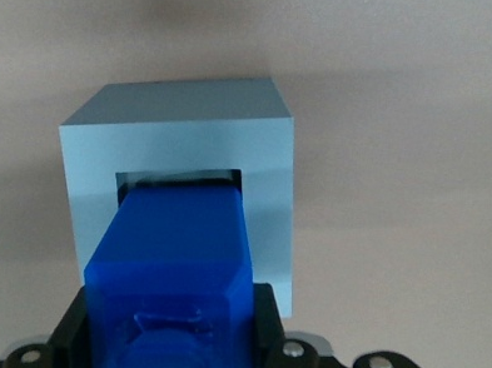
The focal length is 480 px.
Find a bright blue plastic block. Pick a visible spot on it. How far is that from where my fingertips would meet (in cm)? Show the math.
Where the fingertips would meet: pixel (179, 295), depth: about 15.5 cm
Bright blue plastic block: pixel (169, 286), depth: about 13.1 cm
Forward = object depth - fingertip depth = 13.1 - 15.5 = -2.4 cm
Right of the fingertips: about -0.1 cm
Down from the fingertips: about -1.1 cm
Distance = sqrt(forward^2 + right^2 + down^2) = sqrt((-2.4)^2 + (-0.1)^2 + (-1.1)^2) = 2.6 cm
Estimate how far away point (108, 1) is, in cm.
25.0
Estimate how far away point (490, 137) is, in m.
0.265
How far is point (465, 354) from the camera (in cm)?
30.5
